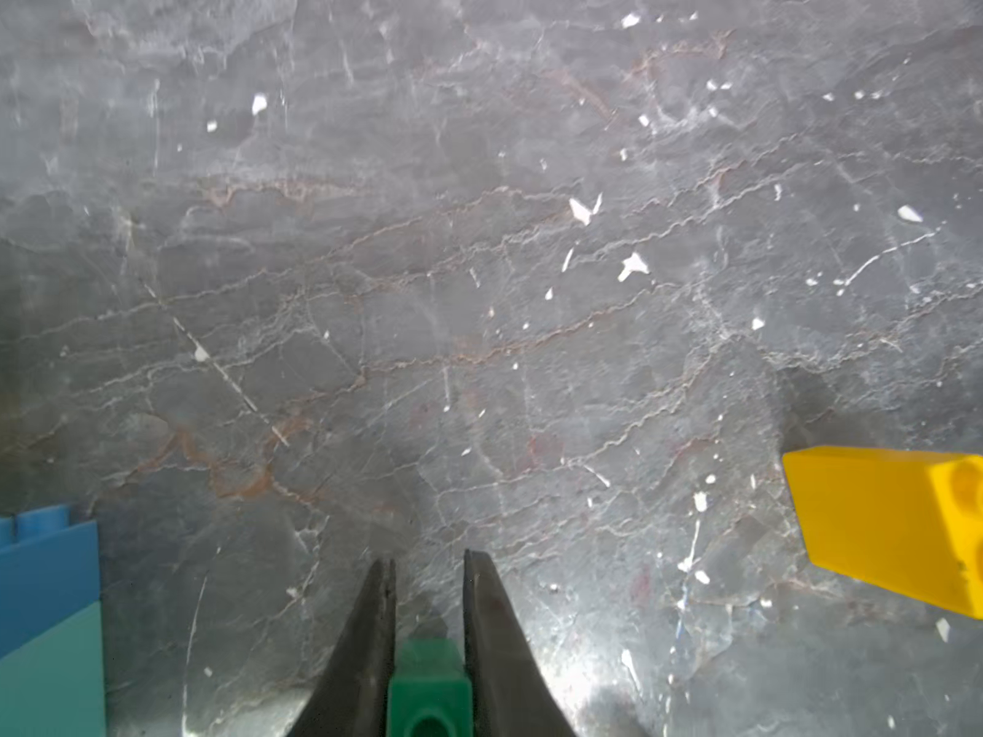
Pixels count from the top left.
Seen from my wrist camera, is the light blue brick seen at (16,676) above or below my line, and how far? Reply in plain English.
5 mm down.
How far left or right of the fingertips is the light blue brick seen at (16,676)? Reply in plain English.
Roughly 84 mm left.
Say how far the tool tip is from the dark green brick seen at (427,696). Reply in plain English.
The fingertips are 30 mm from the dark green brick seen at (427,696).
